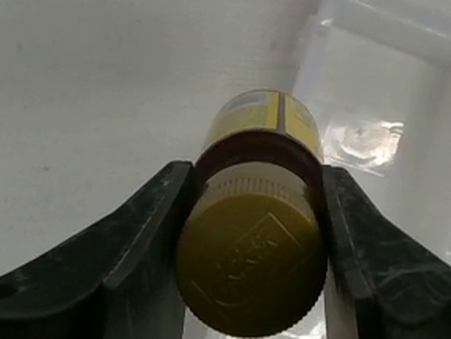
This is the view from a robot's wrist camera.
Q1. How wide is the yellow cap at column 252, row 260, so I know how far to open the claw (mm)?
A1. 26 mm

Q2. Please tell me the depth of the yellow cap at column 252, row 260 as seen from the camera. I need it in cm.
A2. 10.9 cm

